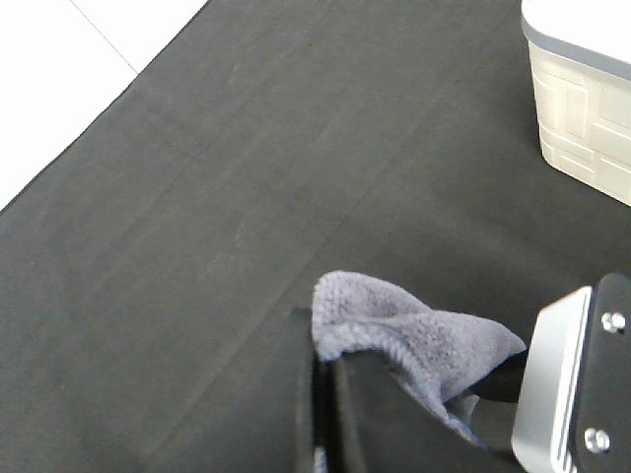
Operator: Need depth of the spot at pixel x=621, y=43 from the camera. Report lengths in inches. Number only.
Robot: 13.6
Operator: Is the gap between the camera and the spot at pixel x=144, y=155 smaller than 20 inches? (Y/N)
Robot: N.
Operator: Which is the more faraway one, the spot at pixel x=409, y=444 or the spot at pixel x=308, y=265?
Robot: spot at pixel x=308, y=265
